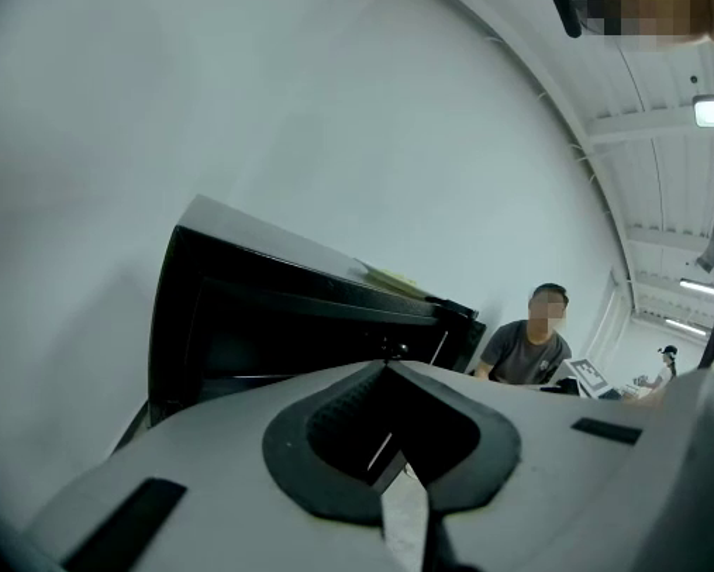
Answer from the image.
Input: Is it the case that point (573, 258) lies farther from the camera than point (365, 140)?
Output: Yes.
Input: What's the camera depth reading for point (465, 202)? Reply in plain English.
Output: The z-distance from the camera to point (465, 202) is 38.0 inches.
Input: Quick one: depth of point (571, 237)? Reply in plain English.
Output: The z-distance from the camera to point (571, 237) is 51.6 inches.
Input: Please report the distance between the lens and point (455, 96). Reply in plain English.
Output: Seen from the camera, point (455, 96) lies at a depth of 30.5 inches.
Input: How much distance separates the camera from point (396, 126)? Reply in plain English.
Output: The range from the camera to point (396, 126) is 30.3 inches.
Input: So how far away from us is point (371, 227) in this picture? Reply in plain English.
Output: Measured from the camera, point (371, 227) is 34.8 inches away.
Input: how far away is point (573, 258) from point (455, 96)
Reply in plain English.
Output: Between point (455, 96) and point (573, 258), the distance is 72.3 inches.
